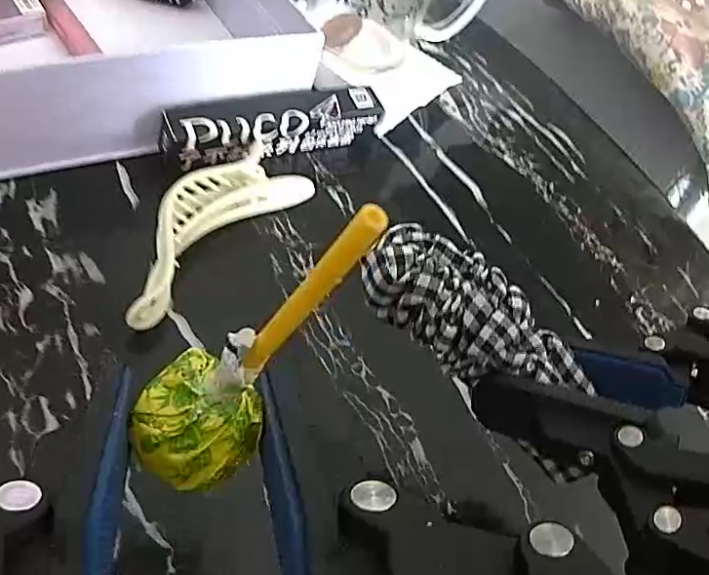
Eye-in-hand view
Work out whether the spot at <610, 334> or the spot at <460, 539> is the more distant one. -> spot at <610, 334>
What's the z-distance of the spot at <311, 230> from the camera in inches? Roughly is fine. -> 11
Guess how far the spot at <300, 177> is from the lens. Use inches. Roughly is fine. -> 10
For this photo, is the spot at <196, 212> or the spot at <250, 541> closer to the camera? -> spot at <250, 541>
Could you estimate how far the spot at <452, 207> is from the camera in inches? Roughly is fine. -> 12
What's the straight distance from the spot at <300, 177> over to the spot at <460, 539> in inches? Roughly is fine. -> 8
